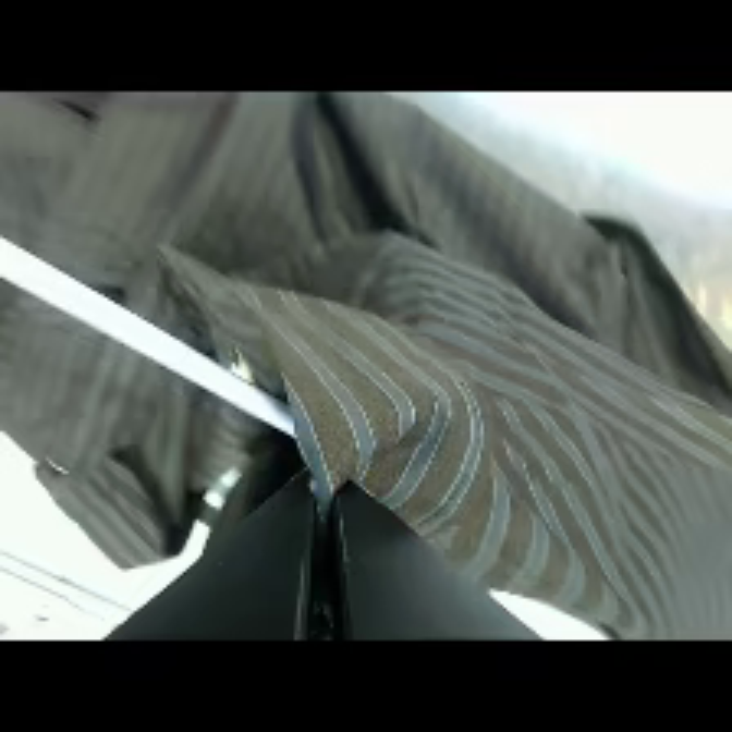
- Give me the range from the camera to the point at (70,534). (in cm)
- 53.1 centimetres
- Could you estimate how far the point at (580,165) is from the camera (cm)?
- 47.9 centimetres
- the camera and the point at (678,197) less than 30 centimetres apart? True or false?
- false
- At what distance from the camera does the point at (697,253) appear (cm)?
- 47.9 centimetres
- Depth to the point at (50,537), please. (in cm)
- 53.3 centimetres
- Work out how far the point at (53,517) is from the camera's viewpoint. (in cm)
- 53.0 centimetres
